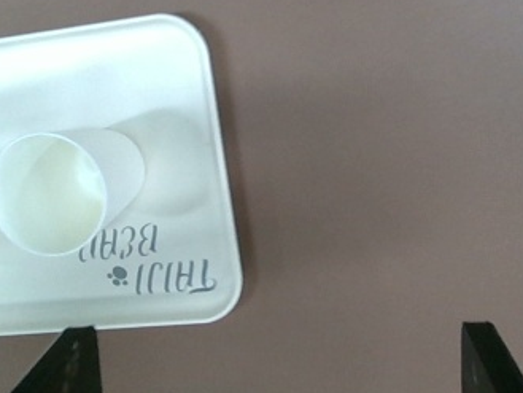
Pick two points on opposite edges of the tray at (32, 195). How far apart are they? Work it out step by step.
Physical span ≈ 22.3 cm
Edges: (9, 38), (53, 331)
Span in the image = √((53 - 9)² + (331 - 38)²) = 296 px
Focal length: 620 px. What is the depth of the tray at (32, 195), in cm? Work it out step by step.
Distance = focal length × physical span / span in the image = 620 × 22.3 / 296 = 46.7 cm
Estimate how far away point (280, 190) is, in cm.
43.2
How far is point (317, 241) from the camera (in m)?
0.432
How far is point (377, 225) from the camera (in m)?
0.425
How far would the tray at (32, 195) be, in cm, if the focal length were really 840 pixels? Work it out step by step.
Distance = focal length × physical span / span in the image = 840 × 22.3 / 296 = 63.3 cm
